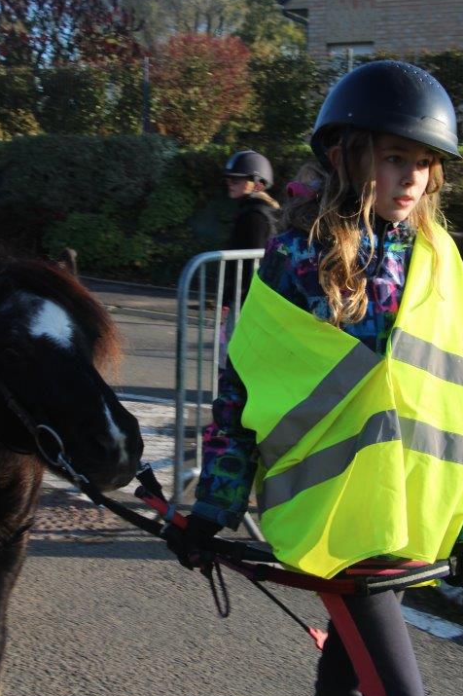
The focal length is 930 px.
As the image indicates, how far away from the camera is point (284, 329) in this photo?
7.24ft

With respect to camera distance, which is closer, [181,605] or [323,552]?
[323,552]

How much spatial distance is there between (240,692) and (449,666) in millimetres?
869

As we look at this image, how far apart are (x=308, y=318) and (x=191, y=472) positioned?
131 inches

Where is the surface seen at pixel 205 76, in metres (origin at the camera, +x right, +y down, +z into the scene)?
(-0.46, -4.84, 16.50)

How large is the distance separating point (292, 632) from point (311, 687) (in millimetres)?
448

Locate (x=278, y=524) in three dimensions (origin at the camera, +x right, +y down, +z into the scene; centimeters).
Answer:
(11, 40, 215)

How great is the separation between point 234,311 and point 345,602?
3358mm

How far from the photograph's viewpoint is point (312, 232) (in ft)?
7.34

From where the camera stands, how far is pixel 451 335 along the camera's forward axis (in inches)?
88.8

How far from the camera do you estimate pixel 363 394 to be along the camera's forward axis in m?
2.11

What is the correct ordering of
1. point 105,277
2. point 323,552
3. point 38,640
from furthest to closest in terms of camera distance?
point 105,277 → point 38,640 → point 323,552

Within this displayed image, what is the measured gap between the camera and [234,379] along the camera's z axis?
7.55 feet

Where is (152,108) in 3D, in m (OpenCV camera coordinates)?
(-1.45, -4.37, 16.89)

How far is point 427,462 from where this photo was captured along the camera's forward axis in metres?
2.14

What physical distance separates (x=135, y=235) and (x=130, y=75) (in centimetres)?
383

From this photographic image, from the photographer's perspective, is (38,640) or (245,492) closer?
(245,492)

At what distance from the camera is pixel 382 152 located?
2.30 meters

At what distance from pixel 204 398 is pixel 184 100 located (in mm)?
9962

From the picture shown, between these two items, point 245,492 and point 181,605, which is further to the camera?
point 181,605

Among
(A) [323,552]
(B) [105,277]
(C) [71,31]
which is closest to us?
(A) [323,552]

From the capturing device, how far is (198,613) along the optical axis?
160 inches

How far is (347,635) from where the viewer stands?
2.19m
